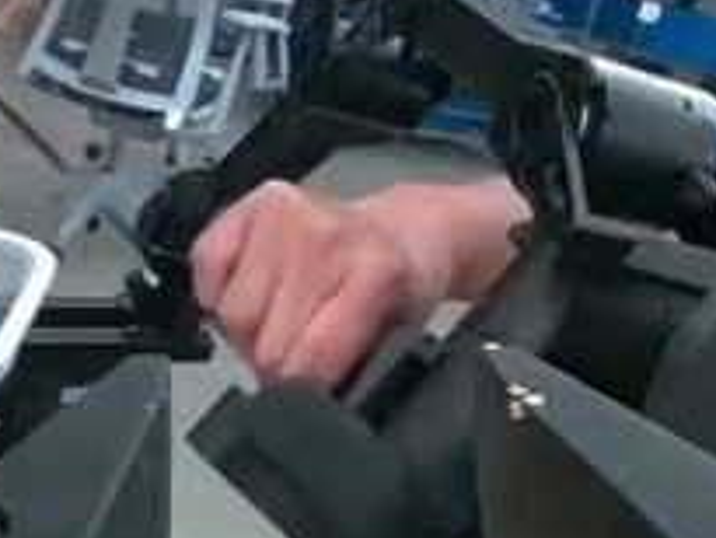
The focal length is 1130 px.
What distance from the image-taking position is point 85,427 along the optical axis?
8.4 cm

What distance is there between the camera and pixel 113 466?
0.078 metres

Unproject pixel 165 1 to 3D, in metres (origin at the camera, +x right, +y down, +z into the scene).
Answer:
(-0.538, -0.744, 3.085)

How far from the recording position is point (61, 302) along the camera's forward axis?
2.964ft

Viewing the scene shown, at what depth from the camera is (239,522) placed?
233.7 centimetres

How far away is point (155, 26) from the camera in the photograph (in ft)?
10.129

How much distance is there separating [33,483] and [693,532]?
0.042 meters

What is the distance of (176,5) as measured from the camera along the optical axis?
10.138ft

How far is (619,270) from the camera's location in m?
0.329

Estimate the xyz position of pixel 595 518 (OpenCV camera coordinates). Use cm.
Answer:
(1.6, 1.7, 8.2)

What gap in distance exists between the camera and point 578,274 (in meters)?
0.329

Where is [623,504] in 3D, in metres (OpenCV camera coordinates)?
(0.017, 0.015, 0.078)

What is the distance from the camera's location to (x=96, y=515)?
0.070 metres
